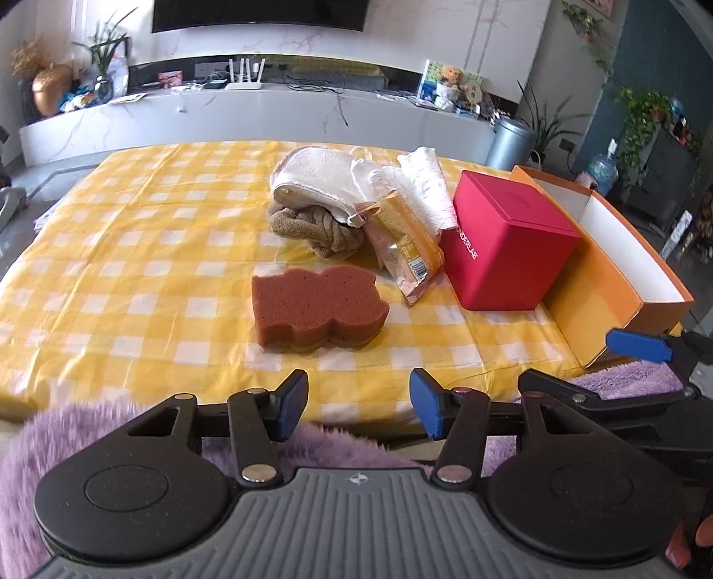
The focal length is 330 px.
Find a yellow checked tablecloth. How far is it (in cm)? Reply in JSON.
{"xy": [134, 249], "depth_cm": 33.8}
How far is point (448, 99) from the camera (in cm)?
171.1
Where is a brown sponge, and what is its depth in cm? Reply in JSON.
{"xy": [314, 305], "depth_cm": 28.5}
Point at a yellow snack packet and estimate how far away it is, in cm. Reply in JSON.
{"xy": [405, 239], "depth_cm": 34.0}
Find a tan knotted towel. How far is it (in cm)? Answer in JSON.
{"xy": [311, 227], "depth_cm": 33.0}
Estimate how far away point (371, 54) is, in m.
1.571
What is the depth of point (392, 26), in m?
1.445
